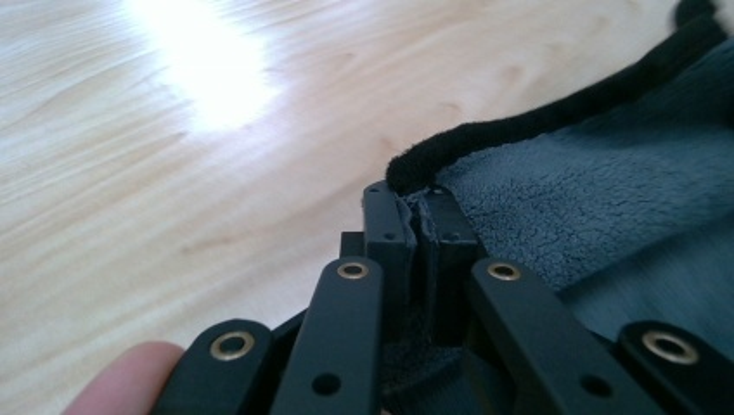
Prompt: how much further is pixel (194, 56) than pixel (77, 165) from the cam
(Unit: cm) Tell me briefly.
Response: 4.4 cm, approximately.

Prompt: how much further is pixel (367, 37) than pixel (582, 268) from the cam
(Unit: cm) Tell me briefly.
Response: 10.8 cm, approximately.

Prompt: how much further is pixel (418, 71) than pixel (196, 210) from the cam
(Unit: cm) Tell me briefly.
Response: 5.2 cm, approximately.

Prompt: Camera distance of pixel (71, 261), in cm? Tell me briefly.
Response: Somewhere near 14.3 cm.

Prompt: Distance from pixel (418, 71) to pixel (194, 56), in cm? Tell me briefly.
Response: About 12.7 cm apart.

